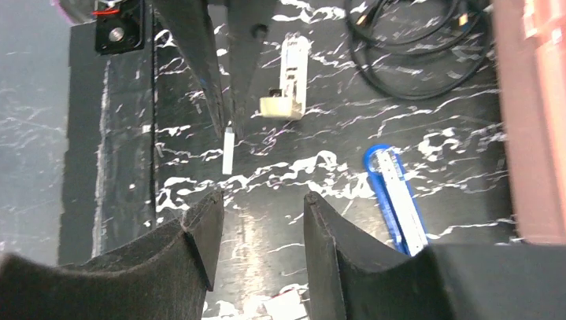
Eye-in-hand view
What's the range from the camera to the spot at (76, 18)? 48.6 cm
Looking at this photo, is the spot at (34, 15) farther from the camera than the spot at (519, 149)? yes
the spot at (28, 281) vs the spot at (563, 218), which is further away the spot at (563, 218)
Could you work out the distance between the spot at (280, 289) and the spot at (519, 149)? 27.4 cm
depth of the spot at (257, 151) 40.2 cm
